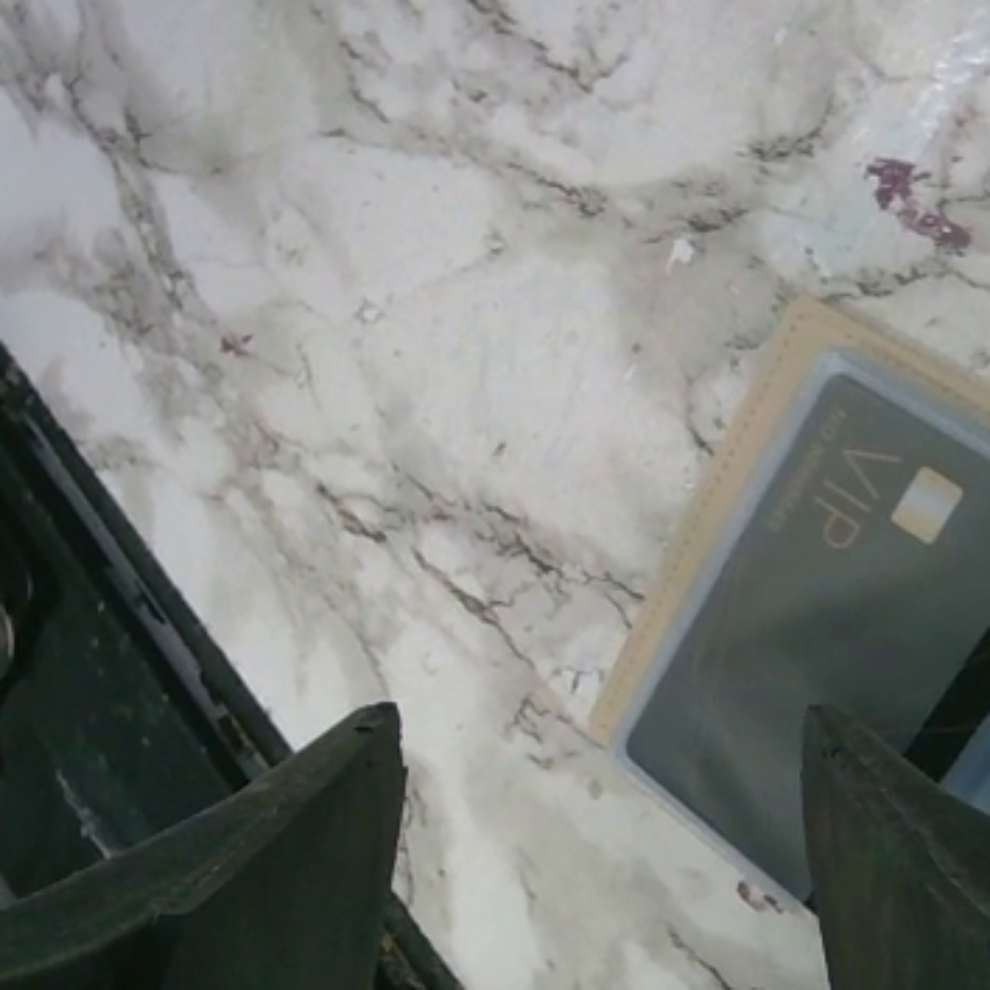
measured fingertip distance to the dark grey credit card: 67 mm.
